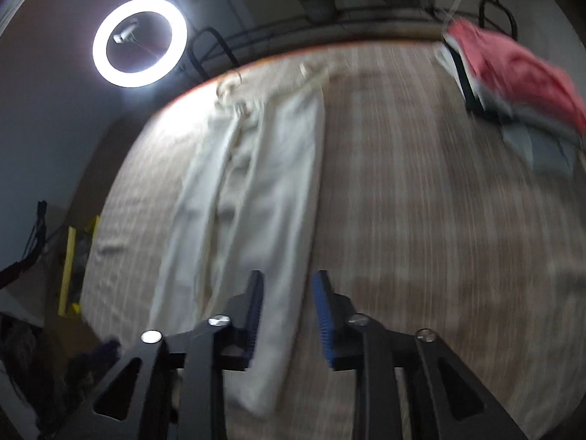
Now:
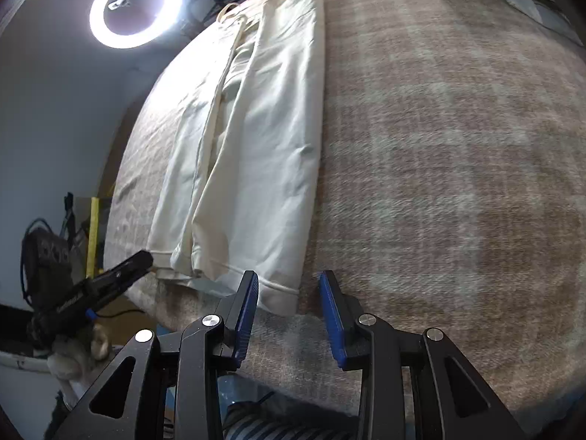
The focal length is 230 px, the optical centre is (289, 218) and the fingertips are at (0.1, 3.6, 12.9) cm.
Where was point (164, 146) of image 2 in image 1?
[155, 230]
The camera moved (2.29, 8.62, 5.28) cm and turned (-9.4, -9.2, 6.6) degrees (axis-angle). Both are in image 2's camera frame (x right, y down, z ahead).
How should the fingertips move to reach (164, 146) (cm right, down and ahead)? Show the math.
In image 1: (155, 230)
Lens distortion: too large to triangulate
Estimated depth ≈ 26.9 cm
Right of the camera ≈ -17.0 cm
Down from the camera ≈ -9.9 cm
Offset = (right, down, depth) − fingertips = (-17.0, -9.9, 26.9) − (0.1, 3.6, 12.9) = (-17.1, -13.5, 14.0) cm
Would closing now pinch that exact spot? no
